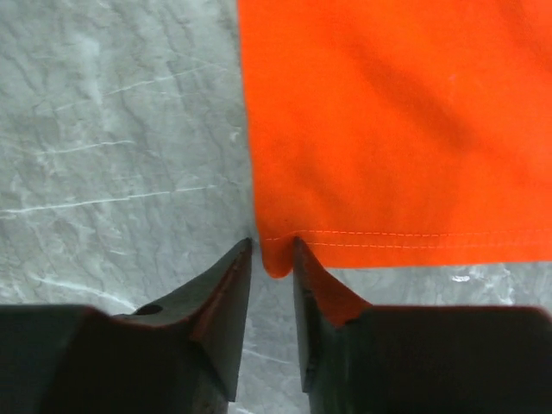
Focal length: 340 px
The surface at 116,202 — depth? Round it. Reply in plain English. -> The distance from the camera to the surface at 116,202 is 14 cm.
Is the separation between the surface at 159,154 and the camera under 6 cm? Write 1 for yes and 0 for no. -> 0
From where the camera is, is the surface at 495,219 the more distant one compared to the surface at 184,49? Write 1 for yes and 0 for no. -> 1
Estimate how far from the lens the surface at 366,129 is. Round it. Reply in plain English. -> The distance between the lens and the surface at 366,129 is 13 cm.
Find the depth of the surface at 503,164. Round it. Reply in plain English. -> The surface at 503,164 lies at roughly 14 cm from the camera.
Please tell me the depth of the surface at 527,205 as seen from the camera. Round it. Reply in plain English. -> The surface at 527,205 has a depth from the camera of 15 cm.
What's the as-the-crow-flies distance from the surface at 366,129 to the surface at 116,202? Round it. Reply in plain English. -> Measured point to point, the surface at 366,129 and the surface at 116,202 are 11 cm apart.
